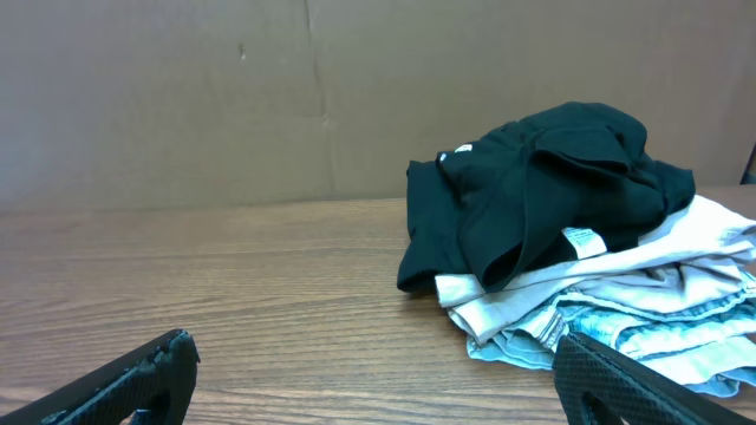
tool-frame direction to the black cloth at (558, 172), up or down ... down
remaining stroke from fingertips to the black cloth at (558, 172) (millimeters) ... 212
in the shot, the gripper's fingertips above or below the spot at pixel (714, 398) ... above
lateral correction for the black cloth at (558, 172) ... right
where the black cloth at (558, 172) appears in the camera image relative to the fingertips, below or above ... above
